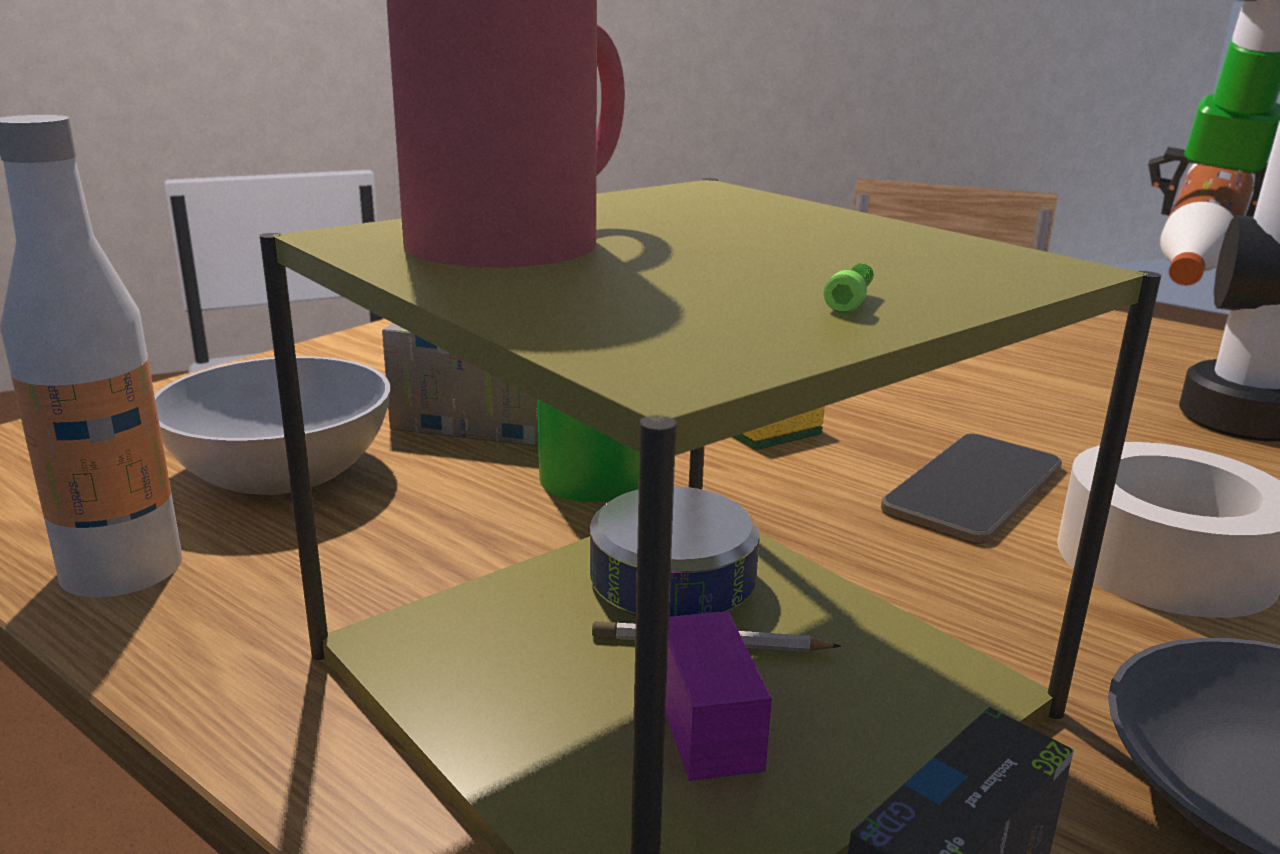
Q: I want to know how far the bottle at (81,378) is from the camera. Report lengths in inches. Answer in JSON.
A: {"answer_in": 19.1}
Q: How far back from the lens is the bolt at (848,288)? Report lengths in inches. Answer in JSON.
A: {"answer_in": 12.8}
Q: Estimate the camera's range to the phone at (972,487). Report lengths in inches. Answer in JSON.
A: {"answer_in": 25.4}
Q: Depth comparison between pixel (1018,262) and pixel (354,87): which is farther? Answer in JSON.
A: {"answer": "pixel (354,87)"}
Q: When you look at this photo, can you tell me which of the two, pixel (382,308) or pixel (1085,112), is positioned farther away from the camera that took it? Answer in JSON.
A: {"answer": "pixel (1085,112)"}
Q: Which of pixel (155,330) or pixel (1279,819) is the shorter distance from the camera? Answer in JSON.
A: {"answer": "pixel (1279,819)"}
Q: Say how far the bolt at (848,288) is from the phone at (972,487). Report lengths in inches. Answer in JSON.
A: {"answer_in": 14.2}
